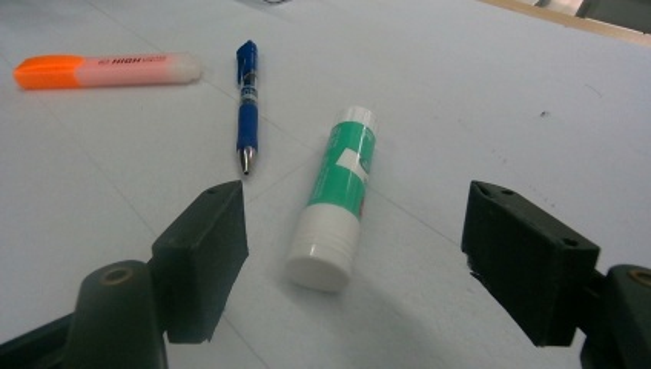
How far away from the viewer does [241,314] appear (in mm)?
130

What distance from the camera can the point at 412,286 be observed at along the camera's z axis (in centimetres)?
14.0

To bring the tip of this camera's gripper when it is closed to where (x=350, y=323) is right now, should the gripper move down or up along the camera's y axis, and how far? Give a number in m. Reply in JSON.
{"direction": "down", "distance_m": 0.045}

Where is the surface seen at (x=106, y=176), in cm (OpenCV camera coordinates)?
(-11.6, -0.5, 17.7)

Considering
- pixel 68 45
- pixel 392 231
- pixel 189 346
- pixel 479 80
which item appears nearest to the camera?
pixel 189 346

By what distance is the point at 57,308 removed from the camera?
13.0cm

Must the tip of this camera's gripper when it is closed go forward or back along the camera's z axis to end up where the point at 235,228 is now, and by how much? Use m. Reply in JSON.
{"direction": "back", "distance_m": 0.022}

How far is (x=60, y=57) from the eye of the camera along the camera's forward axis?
22.9 cm

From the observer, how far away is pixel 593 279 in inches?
2.60

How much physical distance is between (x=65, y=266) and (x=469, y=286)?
0.173m

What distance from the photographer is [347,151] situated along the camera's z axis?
0.157m

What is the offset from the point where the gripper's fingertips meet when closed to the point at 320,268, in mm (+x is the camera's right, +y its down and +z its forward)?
(-10, 22, 10)

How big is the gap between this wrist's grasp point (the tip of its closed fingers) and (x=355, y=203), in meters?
0.028

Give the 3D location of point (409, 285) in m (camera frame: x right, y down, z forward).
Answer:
(0.036, 0.042, 0.140)

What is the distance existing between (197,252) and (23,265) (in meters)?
0.130

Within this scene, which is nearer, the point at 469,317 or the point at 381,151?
the point at 469,317

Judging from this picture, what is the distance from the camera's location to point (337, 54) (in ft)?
0.887

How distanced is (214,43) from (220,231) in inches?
9.83

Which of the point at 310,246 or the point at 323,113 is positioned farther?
the point at 323,113

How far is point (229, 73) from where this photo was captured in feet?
0.815

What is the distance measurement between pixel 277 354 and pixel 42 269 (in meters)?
0.108

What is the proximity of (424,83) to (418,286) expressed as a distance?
160mm

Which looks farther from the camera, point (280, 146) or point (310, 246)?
point (280, 146)

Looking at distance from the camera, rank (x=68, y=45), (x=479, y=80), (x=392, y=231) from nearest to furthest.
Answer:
1. (x=392, y=231)
2. (x=479, y=80)
3. (x=68, y=45)

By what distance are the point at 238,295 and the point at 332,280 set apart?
40 millimetres

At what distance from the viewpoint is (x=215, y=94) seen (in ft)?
0.753

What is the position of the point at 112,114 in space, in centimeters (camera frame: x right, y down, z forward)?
(-13.6, -4.5, 21.3)
